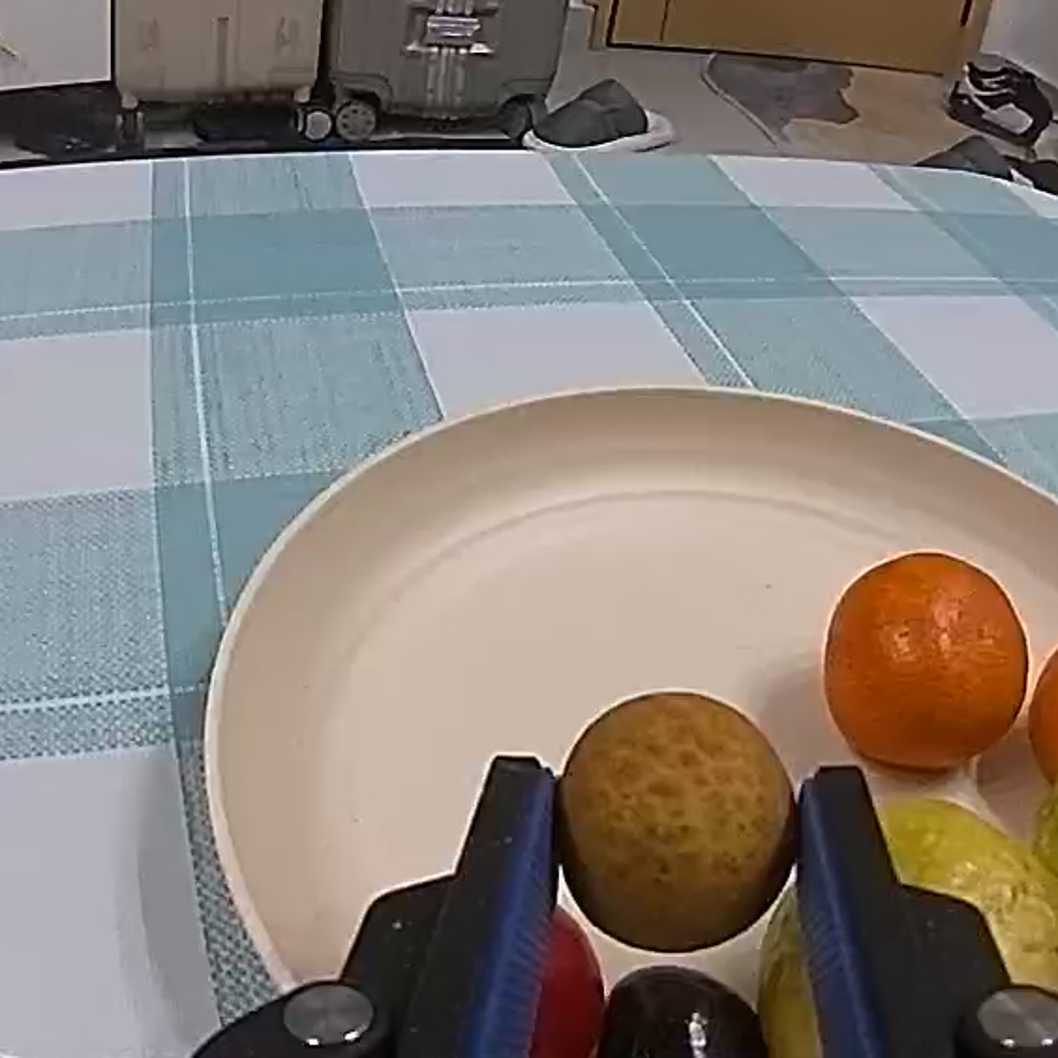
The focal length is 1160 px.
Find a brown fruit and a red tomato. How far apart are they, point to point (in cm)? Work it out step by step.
Brown fruit: at (670, 781), depth ~ 11.5 cm
Red tomato: at (567, 1027), depth ~ 14.0 cm
Gap in the image plane ~ 4.3 cm
Depth gap = 14.0 - 11.5 = 2.5 cm
Total distance = sqrt(gap in the image plane**2 + depth gap**2) = sqrt(4.3**2 + 2.5**2) = 5.0 cm
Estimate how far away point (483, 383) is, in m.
0.302
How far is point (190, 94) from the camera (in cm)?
143.3
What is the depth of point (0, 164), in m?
1.308
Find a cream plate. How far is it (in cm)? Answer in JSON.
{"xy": [544, 561], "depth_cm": 23.9}
